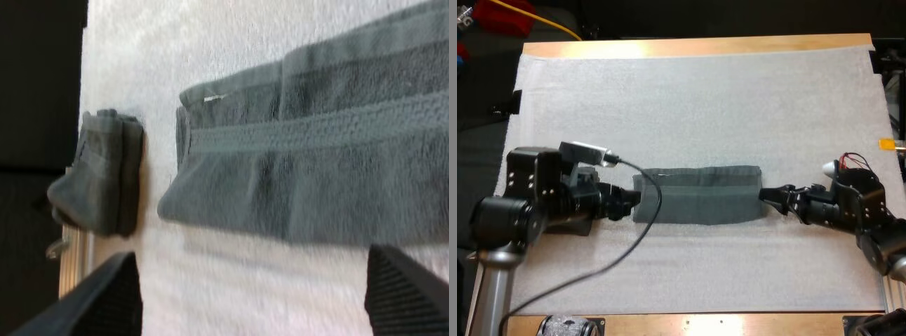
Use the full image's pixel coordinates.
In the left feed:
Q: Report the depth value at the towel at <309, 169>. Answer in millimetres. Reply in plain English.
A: I'd say 306 mm.
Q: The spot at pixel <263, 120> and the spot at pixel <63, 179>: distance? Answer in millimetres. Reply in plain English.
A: Roughly 339 mm in a straight line.
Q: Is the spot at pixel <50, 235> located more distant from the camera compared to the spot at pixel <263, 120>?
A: yes
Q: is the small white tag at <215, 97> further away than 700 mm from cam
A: no
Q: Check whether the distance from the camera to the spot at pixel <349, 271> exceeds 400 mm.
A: no
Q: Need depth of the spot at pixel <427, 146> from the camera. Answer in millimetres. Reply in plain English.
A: Its depth is about 239 mm.
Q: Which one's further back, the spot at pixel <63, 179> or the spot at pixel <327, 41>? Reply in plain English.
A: Probably the spot at pixel <63, 179>.
